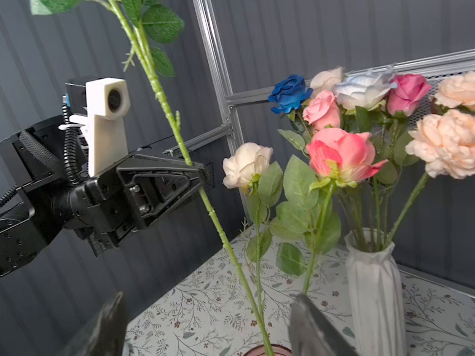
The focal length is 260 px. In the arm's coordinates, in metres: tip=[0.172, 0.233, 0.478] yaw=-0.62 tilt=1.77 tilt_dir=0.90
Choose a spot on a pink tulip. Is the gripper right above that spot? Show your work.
Pink tulip: at (322, 115)
Going straight down, the gripper lands: below the picture
Offset right in the picture: about 0.174 m
Offset up in the picture: about 0.296 m
Picture right, in the arm's axes = (cos(yaw), sin(yaw)) = (cos(-0.62), sin(-0.62)) = (0.814, -0.581)
Picture up, in the arm's axes = (-sin(yaw), cos(yaw)) = (0.581, 0.814)
Move = offset right * picture right + offset up * picture up = 0.174 * (0.814, -0.581) + 0.296 * (0.581, 0.814) = (0.314, 0.140) m
Goal = tip + move = (0.172, 0.233) + (0.314, 0.140) = (0.486, 0.373) m
Distance to move = sqrt(0.314^2 + 0.140^2) = 0.344 m
Lined up (within 0.02 m)? 0.344 >= 0.02, so no
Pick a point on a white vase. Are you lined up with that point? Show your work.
White vase: at (372, 272)
Going straight down, the gripper lands: below the picture
Offset right in the picture: about 0.210 m
Offset up in the picture: about 0.273 m
Picture right, in the arm's axes = (cos(yaw), sin(yaw)) = (cos(-0.62), sin(-0.62)) = (0.814, -0.581)
Picture up, in the arm's axes = (-sin(yaw), cos(yaw)) = (0.581, 0.814)
Move = offset right * picture right + offset up * picture up = 0.210 * (0.814, -0.581) + 0.273 * (0.581, 0.814) = (0.330, 0.100) m
Goal = tip + move = (0.172, 0.233) + (0.330, 0.100) = (0.502, 0.333) m
Distance to move = sqrt(0.330^2 + 0.100^2) = 0.345 m
Lined up (within 0.02 m)? 0.345 >= 0.02, so no
